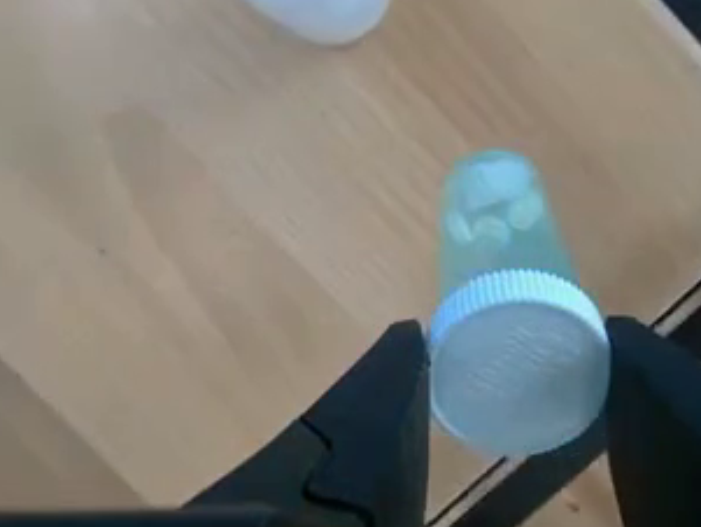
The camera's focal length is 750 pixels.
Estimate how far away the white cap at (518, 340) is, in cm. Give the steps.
Physical span ≈ 2.6 cm
Opposite edges: (518, 271), (518, 455)
Apparent span = 455 - 271 = 184 px
Distance from the camera = focal length * physical span / apparent span = 750 * 2.6 / 184 = 10.6 cm
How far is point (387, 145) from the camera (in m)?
0.208
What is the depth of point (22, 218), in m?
0.207
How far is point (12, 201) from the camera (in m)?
0.207
